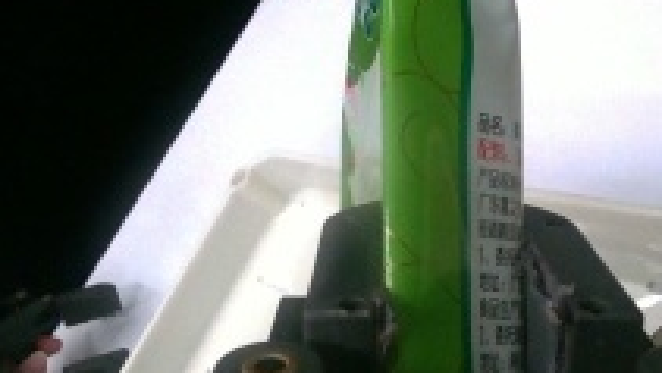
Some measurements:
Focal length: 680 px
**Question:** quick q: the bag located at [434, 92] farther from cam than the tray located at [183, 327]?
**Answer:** no

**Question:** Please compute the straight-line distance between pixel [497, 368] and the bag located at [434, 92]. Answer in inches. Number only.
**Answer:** 1.4

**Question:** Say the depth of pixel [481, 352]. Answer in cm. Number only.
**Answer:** 8.5

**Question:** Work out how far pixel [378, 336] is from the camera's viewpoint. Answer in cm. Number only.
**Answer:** 7.8

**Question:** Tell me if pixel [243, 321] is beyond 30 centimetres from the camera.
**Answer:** yes

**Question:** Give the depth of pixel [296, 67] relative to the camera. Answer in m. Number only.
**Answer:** 0.551

